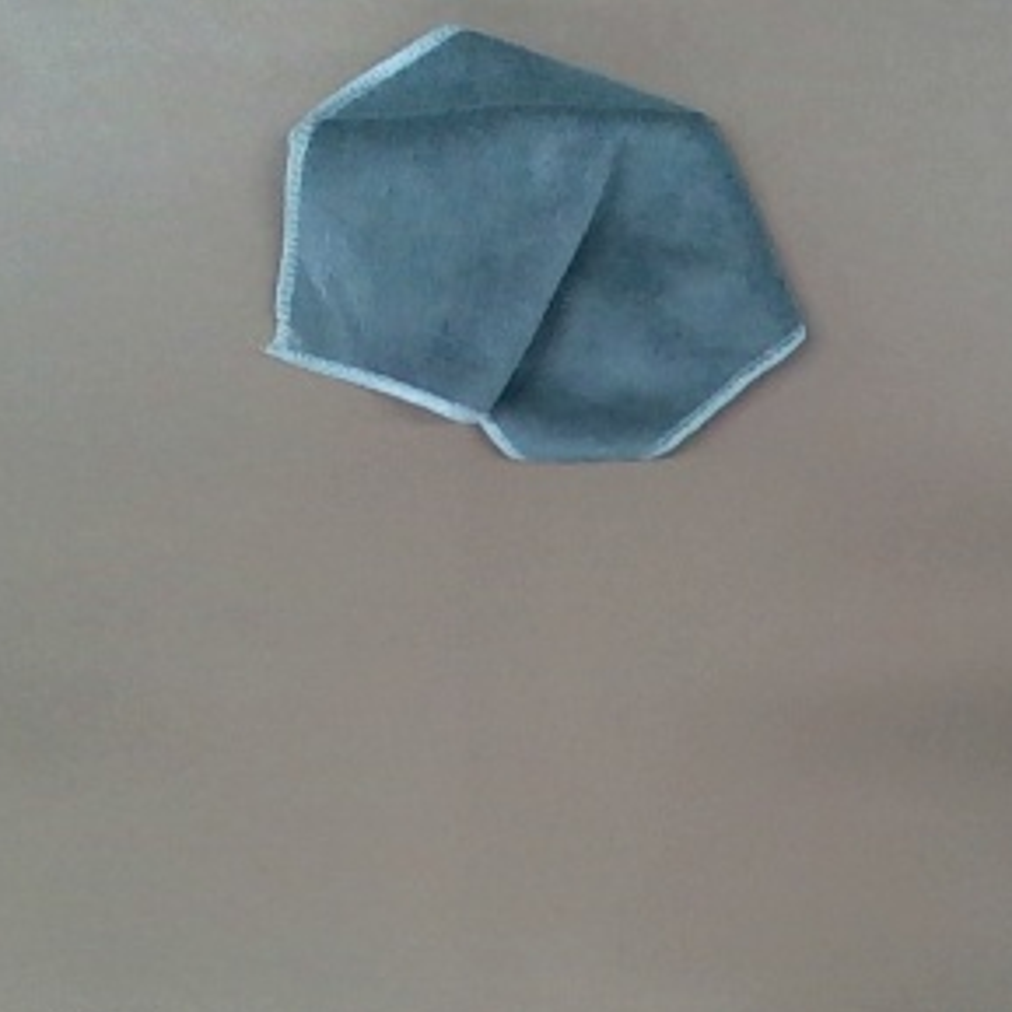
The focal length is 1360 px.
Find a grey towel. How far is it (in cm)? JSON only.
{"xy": [534, 257], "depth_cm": 54.1}
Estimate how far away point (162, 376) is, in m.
0.56
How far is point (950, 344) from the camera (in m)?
0.56
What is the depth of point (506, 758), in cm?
61.0
